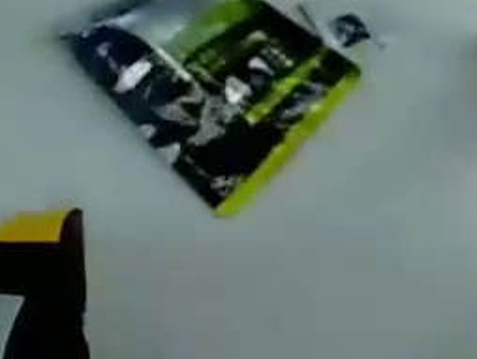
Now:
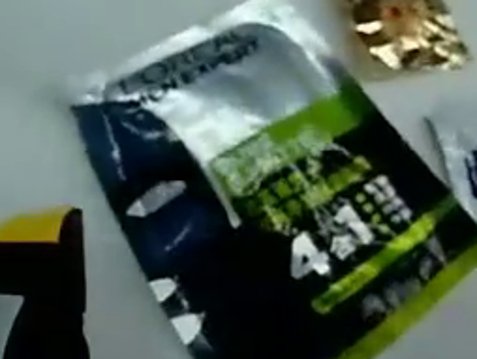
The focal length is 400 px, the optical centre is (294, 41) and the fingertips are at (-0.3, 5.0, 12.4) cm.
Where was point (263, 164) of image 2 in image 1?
[198, 42]
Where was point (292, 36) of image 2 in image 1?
out of view
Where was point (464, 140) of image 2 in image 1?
[326, 14]
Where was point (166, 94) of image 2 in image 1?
[123, 16]
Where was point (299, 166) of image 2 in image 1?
[220, 40]
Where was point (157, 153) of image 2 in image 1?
[127, 49]
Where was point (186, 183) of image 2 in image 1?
[151, 63]
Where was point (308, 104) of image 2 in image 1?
[220, 6]
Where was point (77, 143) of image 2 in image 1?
[67, 56]
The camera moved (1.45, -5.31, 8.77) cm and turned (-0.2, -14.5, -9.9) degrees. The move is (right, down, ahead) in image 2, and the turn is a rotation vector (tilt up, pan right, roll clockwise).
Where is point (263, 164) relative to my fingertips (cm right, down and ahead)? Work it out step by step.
Same point in image 1: (198, 42)
Lens distortion: small
With the camera's turn undone = (198, 42) rotated by (0.2, 14.5, 9.9) degrees = (302, 33)
Disparity in y = 33 − 164 = -131 px
Pixels from centre = 33 − 41 = -8 px
Depth = (focal length × move down − pixels from centre × move ahead) ÷ disparity = (400 × (-5.31) − (-8) × 8.77) ÷ (-131) = (-2124 − (-70.16)) ÷ (-131) = -2053.84 ÷ (-131) = 15.7 cm
Right of the camera ≈ -1.3 cm
Down from the camera ≈ 5.0 cm
From the fingertips = (right, down, depth) − fingertips = (-1.3, 5.0, 15.7) − (-0.3, 5.0, 12.4) = (-1.0, 0.0, 3.3) cm
Between the fingers? no
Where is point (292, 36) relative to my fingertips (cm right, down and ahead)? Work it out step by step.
Same point in image 1: out of view, so can't triangulate
Depth by eye ≈ 19.1 cm
Right of the camera = (x − centre x) × depth ÷ focal length = (292 − 294) × 19.1 ÷ 400 = -0.1 cm
Down from the camera = (y − centre y) × depth ÷ focal length = (36 − 41) × 19.1 ÷ 400 = -0.2 cm
From the fingertips = (right, down, depth) − fingertips = (-0.1, -0.2, 19.1) − (-0.3, 5.0, 12.4) = (0.2, -5.2, 6.7) cm
Between the fingers? no
